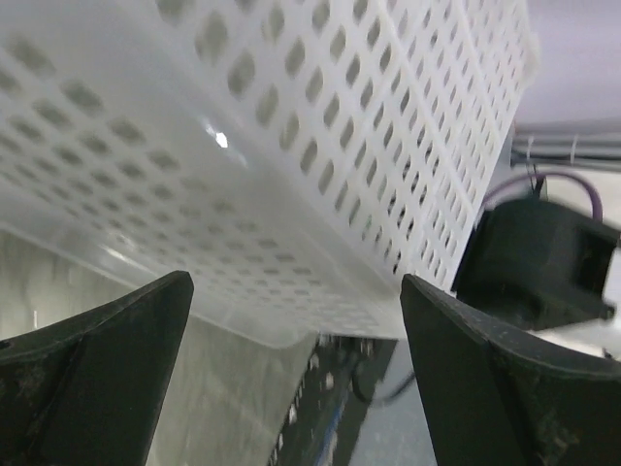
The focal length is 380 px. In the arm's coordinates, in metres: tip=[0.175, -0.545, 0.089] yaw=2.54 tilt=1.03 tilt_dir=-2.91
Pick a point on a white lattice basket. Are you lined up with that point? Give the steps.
White lattice basket: at (294, 152)
Where the gripper would land, going straight down: (204, 254)
Error right in the picture ≈ -0.033 m (measured in the arm's xy plane; from this camera angle, the point appears right of the landing spot)
Error up in the picture ≈ 0.049 m
Picture right, in the arm's axes = (cos(yaw), sin(yaw)) = (cos(2.54), sin(2.54)) = (-0.824, 0.566)
Picture up, in the arm's axes = (-sin(yaw), cos(yaw)) = (-0.566, -0.824)
Move = error right * picture right + error up * picture up = -0.033 * (-0.824, 0.566) + 0.049 * (-0.566, -0.824) = (-0.001, -0.059) m
Target = tip + move = (0.175, -0.545) + (-0.001, -0.059) = (0.174, -0.604) m
Length of the move = sqrt((-0.001)^2 + (-0.059)^2) = 0.059 m
Lined up (within 0.02 m)? 0.059 >= 0.02, so no
